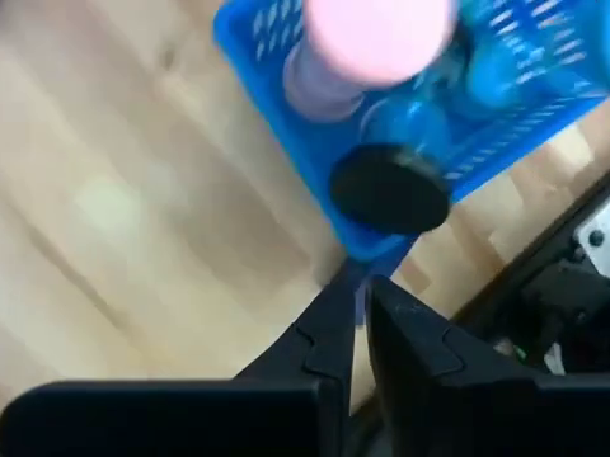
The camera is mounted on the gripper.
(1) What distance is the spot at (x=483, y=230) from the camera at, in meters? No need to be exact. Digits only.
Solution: 0.24
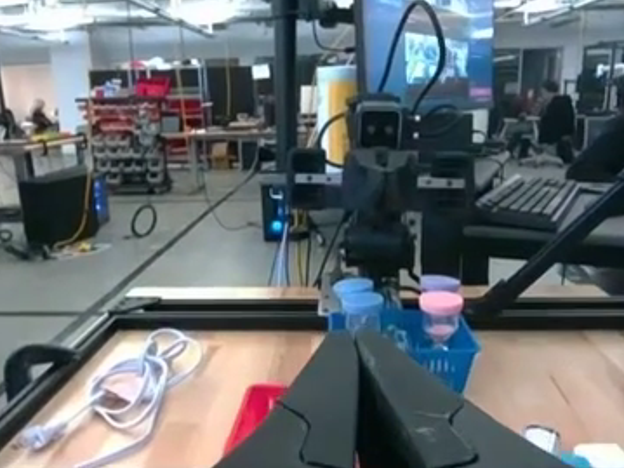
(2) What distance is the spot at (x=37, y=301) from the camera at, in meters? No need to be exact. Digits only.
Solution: 3.18
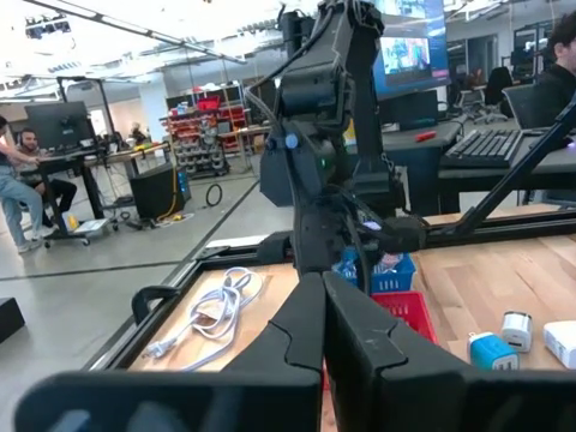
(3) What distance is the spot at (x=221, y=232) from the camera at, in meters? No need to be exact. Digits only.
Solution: 3.61
